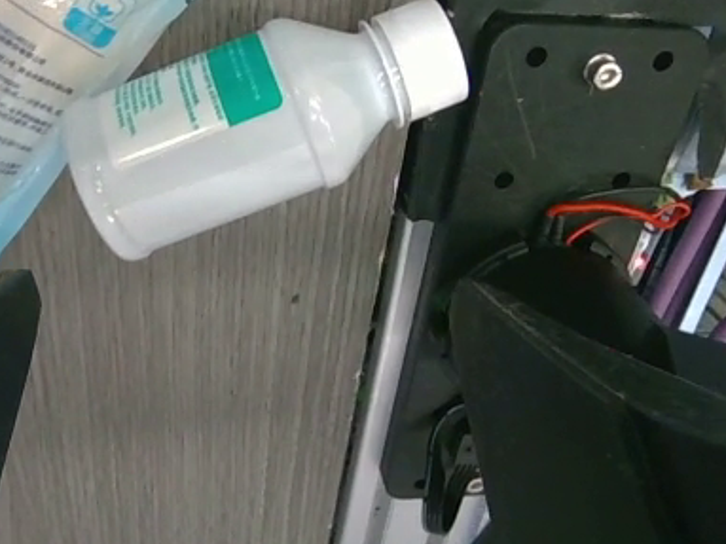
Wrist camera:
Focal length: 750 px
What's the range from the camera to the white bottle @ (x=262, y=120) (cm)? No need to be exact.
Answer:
about 18 centimeters
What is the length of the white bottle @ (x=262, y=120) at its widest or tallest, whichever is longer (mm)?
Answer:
about 99 millimeters
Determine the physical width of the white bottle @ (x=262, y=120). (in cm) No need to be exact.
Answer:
about 4 centimeters
